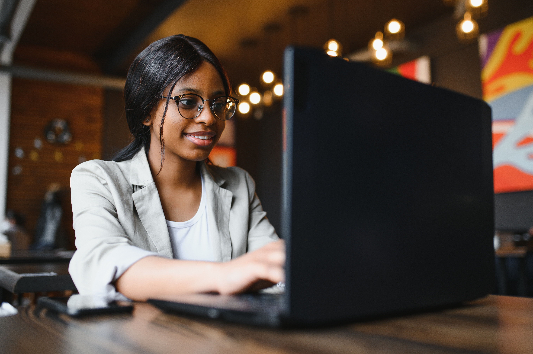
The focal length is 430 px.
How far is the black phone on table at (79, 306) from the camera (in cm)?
56.7
